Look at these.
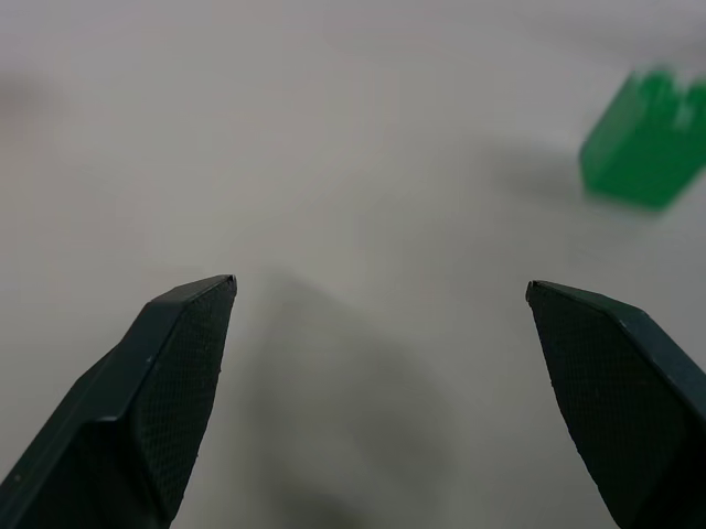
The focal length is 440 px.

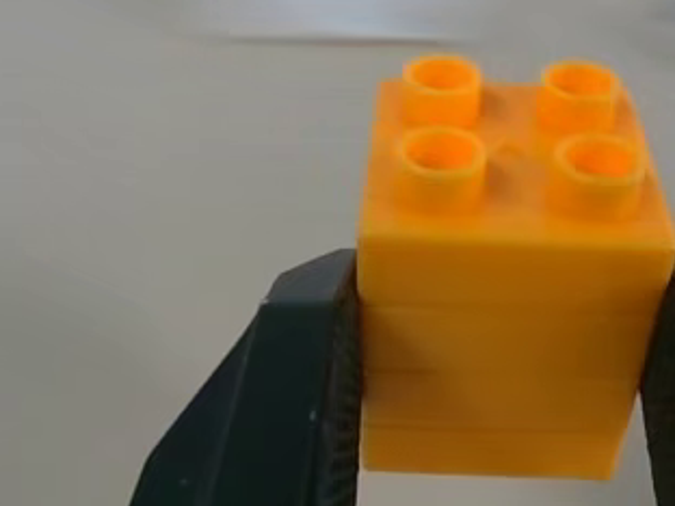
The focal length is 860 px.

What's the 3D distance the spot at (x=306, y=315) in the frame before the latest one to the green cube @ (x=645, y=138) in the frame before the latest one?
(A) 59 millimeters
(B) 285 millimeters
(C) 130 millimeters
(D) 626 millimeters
C
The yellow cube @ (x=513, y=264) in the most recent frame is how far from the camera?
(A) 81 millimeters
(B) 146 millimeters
A
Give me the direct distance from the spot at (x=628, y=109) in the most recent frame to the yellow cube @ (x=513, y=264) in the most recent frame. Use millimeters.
27 millimeters
